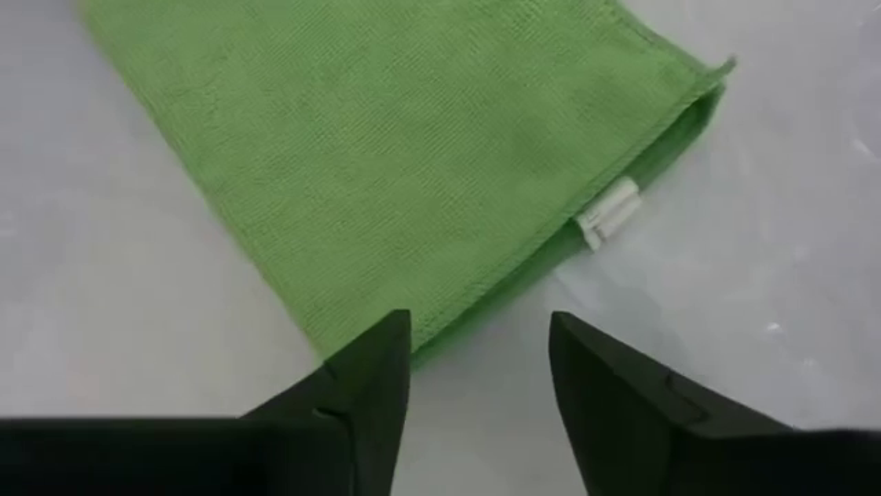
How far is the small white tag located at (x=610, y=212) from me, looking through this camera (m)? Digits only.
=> 0.142
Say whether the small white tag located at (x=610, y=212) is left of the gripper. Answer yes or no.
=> no
